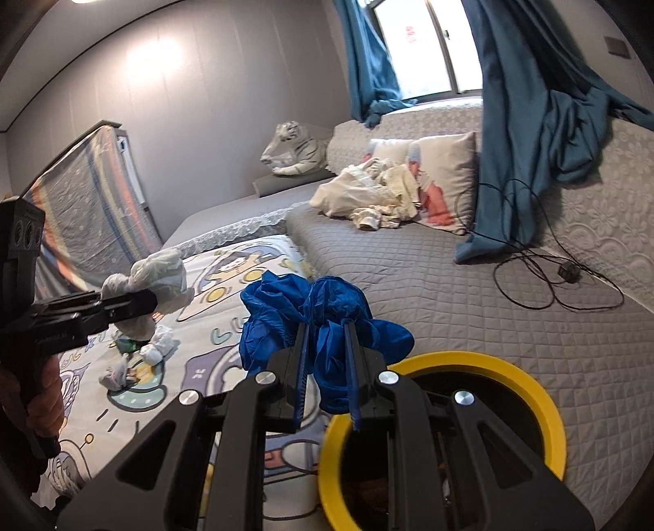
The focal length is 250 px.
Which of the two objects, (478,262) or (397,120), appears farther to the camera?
(397,120)

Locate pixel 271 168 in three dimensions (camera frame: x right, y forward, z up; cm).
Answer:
(-49.1, 207.3, 85.6)

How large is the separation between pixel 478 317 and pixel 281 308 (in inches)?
18.34

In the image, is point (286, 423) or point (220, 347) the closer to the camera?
point (286, 423)

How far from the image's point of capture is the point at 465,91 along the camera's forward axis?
111.4 centimetres

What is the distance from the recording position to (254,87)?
1895mm

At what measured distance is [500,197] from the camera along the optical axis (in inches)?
25.79

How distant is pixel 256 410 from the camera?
6.3 cm

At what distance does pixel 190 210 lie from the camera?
86.66 inches

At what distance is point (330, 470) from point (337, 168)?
7.126ft

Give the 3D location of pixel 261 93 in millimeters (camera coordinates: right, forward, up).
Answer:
(-629, 1945, 1660)

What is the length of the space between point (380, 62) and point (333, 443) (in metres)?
2.207

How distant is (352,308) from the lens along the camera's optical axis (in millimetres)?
124

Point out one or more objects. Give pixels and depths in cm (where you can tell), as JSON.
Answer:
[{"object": "grey quilted bed", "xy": [429, 269], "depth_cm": 63.4}, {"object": "yellow-rimmed trash bin", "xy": [543, 404]}]

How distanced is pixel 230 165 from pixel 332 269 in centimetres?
194.0

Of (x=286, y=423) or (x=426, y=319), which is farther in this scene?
(x=426, y=319)

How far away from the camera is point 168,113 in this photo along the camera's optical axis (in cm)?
171.8

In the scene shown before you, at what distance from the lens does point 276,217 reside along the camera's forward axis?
1.513m
